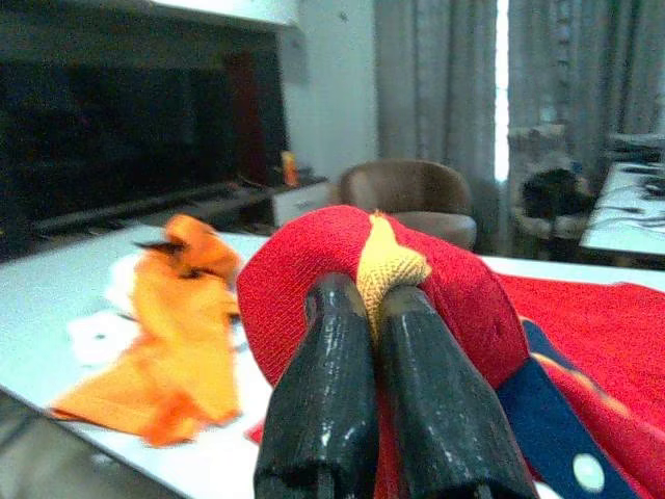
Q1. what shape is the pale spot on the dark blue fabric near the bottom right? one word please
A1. round

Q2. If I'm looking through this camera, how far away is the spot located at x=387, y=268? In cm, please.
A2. 9 cm

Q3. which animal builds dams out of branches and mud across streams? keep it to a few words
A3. the beaver

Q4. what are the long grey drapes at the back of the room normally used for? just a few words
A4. covering a window, blocking light

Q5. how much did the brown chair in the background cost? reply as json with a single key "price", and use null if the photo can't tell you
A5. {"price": null}

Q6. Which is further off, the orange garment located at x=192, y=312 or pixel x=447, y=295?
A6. The orange garment located at x=192, y=312

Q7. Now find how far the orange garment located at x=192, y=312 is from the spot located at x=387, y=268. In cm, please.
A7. 58 cm

